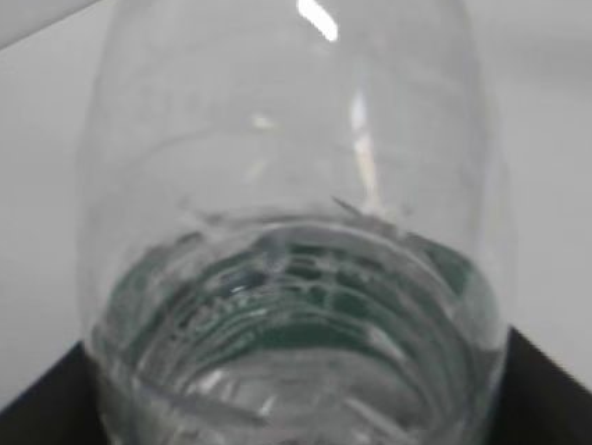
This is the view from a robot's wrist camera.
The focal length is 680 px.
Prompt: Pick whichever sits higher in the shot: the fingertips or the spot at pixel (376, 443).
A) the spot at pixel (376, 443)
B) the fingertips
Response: B) the fingertips

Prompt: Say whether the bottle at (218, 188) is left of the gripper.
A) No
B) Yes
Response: B) Yes

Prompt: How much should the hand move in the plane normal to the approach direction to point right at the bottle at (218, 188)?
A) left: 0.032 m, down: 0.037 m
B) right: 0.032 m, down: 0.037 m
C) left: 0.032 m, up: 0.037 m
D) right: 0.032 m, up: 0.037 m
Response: A) left: 0.032 m, down: 0.037 m

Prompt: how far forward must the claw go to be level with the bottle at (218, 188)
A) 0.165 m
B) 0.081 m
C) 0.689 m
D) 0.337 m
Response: A) 0.165 m

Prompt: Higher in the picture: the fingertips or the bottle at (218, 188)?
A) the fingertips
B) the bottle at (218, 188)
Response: B) the bottle at (218, 188)

